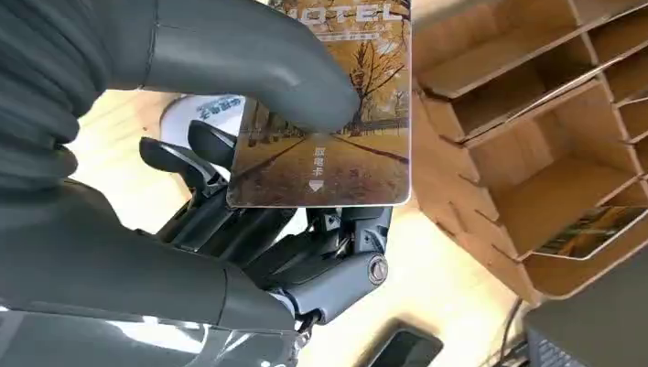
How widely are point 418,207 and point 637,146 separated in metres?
0.167

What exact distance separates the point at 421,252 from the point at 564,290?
0.148 meters

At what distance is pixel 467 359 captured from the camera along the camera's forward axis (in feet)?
1.521

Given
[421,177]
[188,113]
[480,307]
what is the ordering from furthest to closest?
[480,307]
[421,177]
[188,113]

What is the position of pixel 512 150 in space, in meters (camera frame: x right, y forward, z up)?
(0.136, 0.277, 0.024)

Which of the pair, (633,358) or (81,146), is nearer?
(81,146)

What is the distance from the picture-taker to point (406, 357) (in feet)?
1.306

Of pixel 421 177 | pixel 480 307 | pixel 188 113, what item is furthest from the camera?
pixel 480 307

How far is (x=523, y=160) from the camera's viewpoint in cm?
27.9

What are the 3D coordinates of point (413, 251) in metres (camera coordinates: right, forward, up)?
(0.083, 0.362, -0.063)

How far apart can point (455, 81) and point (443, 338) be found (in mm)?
309

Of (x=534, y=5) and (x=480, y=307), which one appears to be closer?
(x=534, y=5)

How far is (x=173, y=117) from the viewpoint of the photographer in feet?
0.746

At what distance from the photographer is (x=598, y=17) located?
0.239 m

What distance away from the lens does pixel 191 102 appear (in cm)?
22.6

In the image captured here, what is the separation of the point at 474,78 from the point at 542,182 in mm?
103

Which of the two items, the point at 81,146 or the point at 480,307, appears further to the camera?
the point at 480,307

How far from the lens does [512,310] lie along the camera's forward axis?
0.459m

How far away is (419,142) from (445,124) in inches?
1.91

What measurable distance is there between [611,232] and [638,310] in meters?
0.288

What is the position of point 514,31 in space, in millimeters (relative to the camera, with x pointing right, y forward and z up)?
(135, 269, 107)

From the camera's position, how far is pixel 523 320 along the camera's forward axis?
1.532ft

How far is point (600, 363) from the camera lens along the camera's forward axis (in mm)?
363
